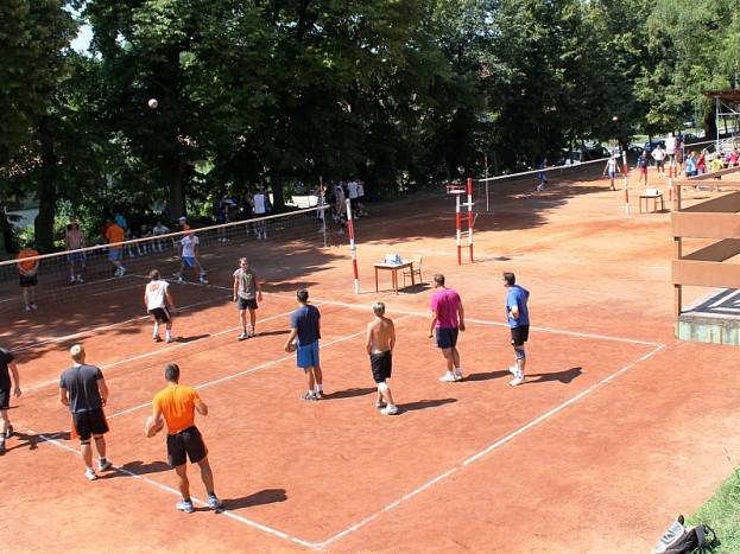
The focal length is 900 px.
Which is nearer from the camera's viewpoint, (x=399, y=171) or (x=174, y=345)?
(x=174, y=345)

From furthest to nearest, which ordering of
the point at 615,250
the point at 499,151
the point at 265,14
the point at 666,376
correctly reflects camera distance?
the point at 499,151
the point at 265,14
the point at 615,250
the point at 666,376

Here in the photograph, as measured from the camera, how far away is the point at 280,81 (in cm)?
3676

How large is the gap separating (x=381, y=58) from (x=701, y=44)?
3625cm

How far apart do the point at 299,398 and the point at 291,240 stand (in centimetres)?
1941

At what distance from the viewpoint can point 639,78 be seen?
63594 mm

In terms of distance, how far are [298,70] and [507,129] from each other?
23.8 meters

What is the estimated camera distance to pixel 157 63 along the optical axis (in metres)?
35.2

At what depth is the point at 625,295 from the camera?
20.9 m

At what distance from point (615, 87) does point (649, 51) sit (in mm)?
6840

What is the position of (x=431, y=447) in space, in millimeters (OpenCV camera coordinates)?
(867, 2398, 12557)

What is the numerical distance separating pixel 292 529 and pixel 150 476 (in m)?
2.87

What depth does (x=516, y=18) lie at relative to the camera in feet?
175

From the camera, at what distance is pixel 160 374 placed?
17217 mm

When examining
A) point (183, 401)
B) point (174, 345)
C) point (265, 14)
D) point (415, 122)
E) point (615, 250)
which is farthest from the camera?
point (415, 122)

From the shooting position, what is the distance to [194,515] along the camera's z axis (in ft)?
36.2

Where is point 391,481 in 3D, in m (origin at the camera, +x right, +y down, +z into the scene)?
(0.28, 2.64, 11.60)

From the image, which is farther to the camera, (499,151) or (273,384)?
(499,151)

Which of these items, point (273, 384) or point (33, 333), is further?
point (33, 333)

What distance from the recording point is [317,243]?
3267 cm

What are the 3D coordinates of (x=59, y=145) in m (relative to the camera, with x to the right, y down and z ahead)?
(-11.03, -4.69, 32.31)

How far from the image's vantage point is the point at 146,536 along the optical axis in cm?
1057

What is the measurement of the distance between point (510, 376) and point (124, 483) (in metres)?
6.66
